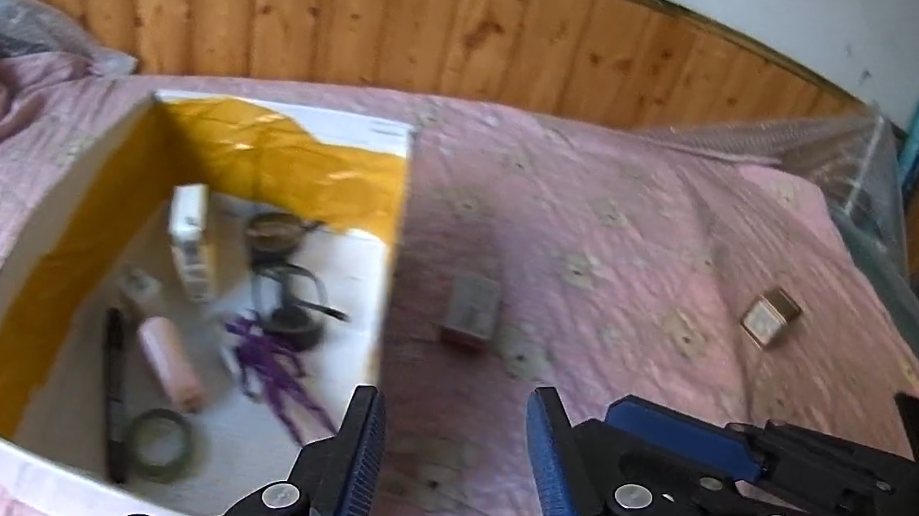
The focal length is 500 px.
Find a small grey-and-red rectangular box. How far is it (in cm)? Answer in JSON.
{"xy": [472, 312], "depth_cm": 39.2}
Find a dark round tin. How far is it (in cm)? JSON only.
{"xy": [272, 231], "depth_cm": 40.6}
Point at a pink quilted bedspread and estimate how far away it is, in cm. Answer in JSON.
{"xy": [620, 237], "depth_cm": 53.8}
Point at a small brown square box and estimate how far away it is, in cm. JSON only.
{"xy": [770, 318], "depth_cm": 44.5}
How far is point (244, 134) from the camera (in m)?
0.372
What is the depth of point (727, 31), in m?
0.640
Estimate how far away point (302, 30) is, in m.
0.605
